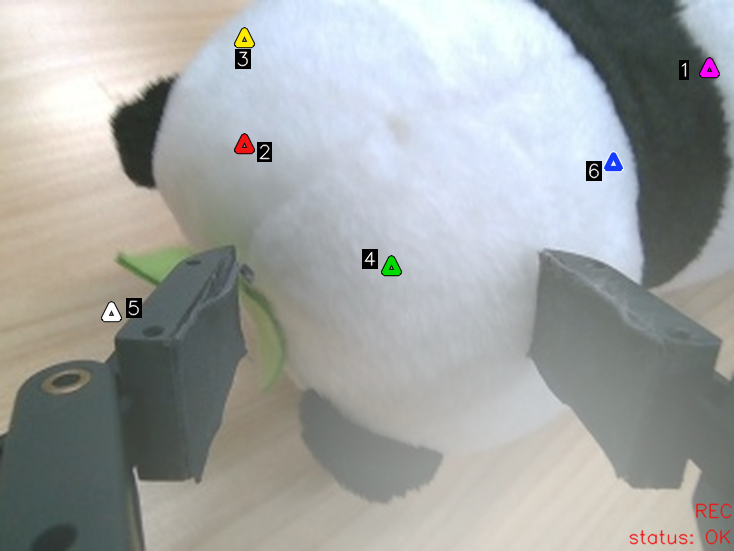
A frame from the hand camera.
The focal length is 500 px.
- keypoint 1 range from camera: 0.140 metres
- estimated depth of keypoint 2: 0.114 metres
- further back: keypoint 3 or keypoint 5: Keypoint 5
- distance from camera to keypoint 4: 0.111 metres
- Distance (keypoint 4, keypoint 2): 0.044 metres
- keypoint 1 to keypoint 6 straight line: 0.043 metres
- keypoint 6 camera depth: 0.130 metres
